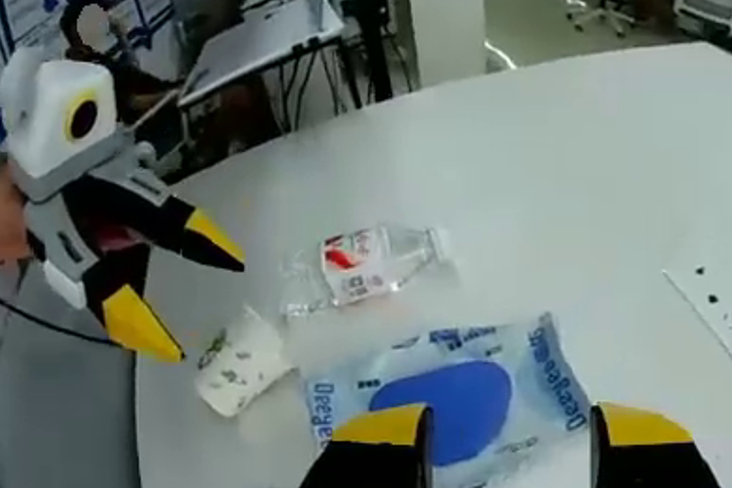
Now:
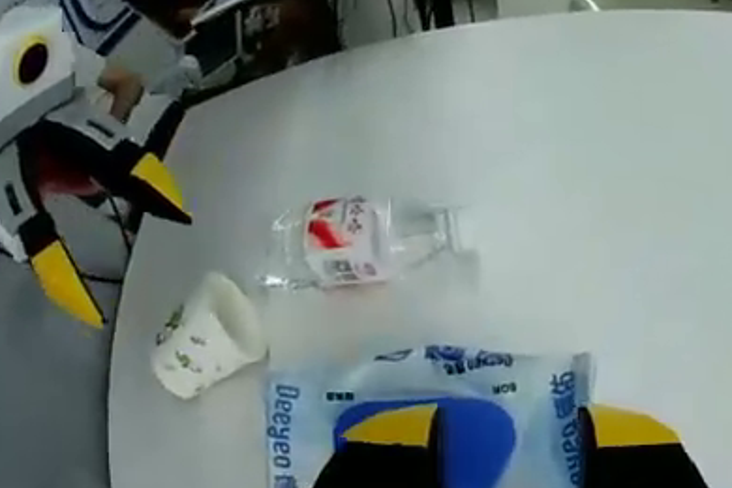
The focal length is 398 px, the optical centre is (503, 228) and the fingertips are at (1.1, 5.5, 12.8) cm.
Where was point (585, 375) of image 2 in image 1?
[551, 327]
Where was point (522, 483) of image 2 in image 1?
[524, 415]
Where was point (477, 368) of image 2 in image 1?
[471, 340]
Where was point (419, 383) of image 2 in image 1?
[428, 361]
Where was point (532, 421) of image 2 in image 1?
[520, 369]
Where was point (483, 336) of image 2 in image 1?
[471, 317]
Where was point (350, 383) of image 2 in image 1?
[376, 371]
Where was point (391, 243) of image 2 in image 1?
[391, 260]
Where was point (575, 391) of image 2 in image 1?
[547, 341]
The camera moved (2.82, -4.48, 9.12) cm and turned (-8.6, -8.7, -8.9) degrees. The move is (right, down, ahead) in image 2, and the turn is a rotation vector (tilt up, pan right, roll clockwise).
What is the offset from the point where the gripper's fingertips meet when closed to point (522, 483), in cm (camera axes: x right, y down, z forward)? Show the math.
Match in image 1: (524, 415)
Lens distortion: too large to triangulate
Depth ≈ 18.9 cm
Right of the camera ≈ 1.1 cm
Down from the camera ≈ 14.3 cm
From the fingertips = (right, down, depth) - fingertips = (1.1, 14.3, 18.9) - (1.1, 5.5, 12.8) = (0.0, 8.8, 6.1) cm
Between the fingers? no
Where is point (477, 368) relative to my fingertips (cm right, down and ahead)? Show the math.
Match in image 1: (471, 340)
Lens distortion: small
With the camera's turn undone = (471, 340) rotated by (8.6, 8.7, 8.9) degrees = (520, 276)
Parallax in y = 276 - 368 = -92 px
Pixels from centre = 276 - 228 = 48 px
Depth = (focal length · move down - pixels from centre · move ahead) / parallax = (398 · (-4.48) - 48 · 9.12) / (-92) = (-1783.04 - 437.76) / (-92) = -2220.8 / (-92) = 24.1 cm
Right of the camera ≈ -1.6 cm
Down from the camera ≈ 8.9 cm
From the fingertips = (right, down, depth) - fingertips = (-1.6, 8.9, 24.1) - (1.1, 5.5, 12.8) = (-2.7, 3.4, 11.3) cm
Between the fingers? no
